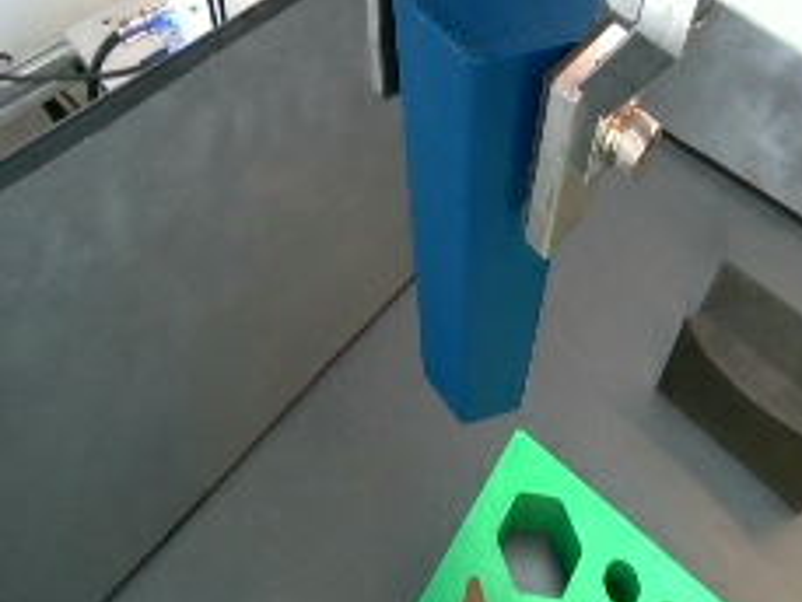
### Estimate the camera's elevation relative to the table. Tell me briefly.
The camera is 15.8 inches above the table.

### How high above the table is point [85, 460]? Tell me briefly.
Relative to the table, the height of point [85, 460] is 2.2 inches.

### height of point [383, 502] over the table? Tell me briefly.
Point [383, 502] is 0.0 inches above the table.

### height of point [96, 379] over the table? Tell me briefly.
Measured up from the table, point [96, 379] is at 3.1 inches.

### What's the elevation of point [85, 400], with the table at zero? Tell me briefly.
Relative to the table, the height of point [85, 400] is 2.9 inches.

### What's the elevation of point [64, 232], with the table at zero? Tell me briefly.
Point [64, 232] is 5.3 inches above the table.

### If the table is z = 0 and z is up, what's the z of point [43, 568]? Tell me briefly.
Point [43, 568] is 1.3 inches above the table.

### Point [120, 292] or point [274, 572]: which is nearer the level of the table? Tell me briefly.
Of point [120, 292] and point [274, 572], point [274, 572] is lower.

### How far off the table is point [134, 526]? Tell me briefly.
Point [134, 526] is 0.7 inches above the table.

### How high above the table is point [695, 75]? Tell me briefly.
Relative to the table, the height of point [695, 75] is 1.9 inches.

